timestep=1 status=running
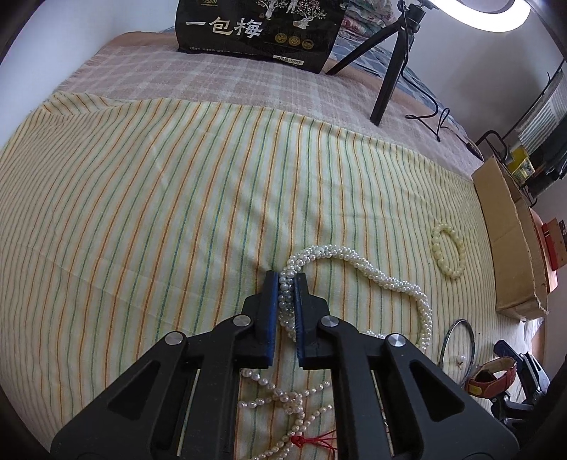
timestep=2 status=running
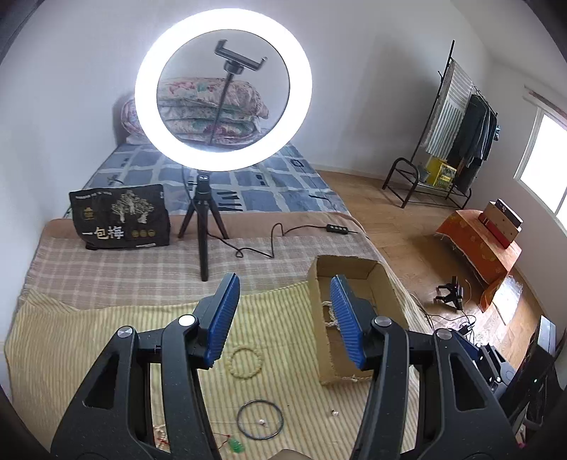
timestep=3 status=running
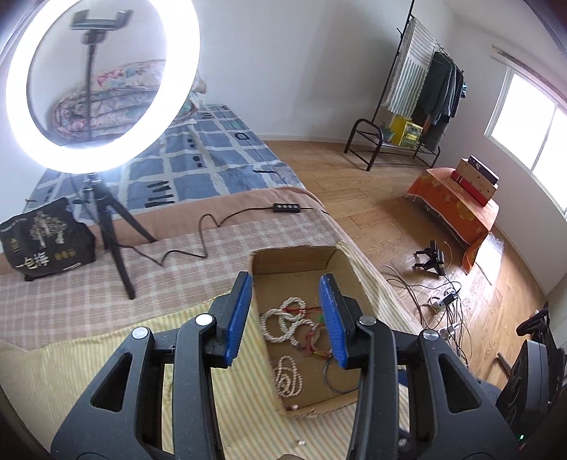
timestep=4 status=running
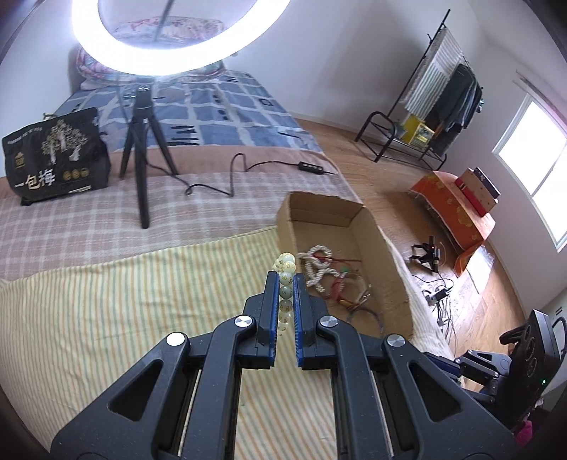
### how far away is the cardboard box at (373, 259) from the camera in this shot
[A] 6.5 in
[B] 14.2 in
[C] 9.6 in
[B]

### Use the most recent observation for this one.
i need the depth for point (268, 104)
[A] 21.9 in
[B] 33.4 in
[B]

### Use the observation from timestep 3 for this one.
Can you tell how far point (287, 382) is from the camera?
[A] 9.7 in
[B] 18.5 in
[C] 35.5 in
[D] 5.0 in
[A]

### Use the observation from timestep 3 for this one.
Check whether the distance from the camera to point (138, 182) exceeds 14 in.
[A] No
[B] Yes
[B]

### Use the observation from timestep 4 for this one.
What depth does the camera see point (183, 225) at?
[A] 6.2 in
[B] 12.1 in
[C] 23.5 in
[B]

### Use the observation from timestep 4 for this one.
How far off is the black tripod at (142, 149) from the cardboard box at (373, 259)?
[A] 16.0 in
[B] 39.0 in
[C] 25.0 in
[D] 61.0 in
[A]

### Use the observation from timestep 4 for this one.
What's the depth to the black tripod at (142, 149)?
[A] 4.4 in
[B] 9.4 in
[B]

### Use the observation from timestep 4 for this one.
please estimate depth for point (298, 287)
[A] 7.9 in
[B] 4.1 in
[B]

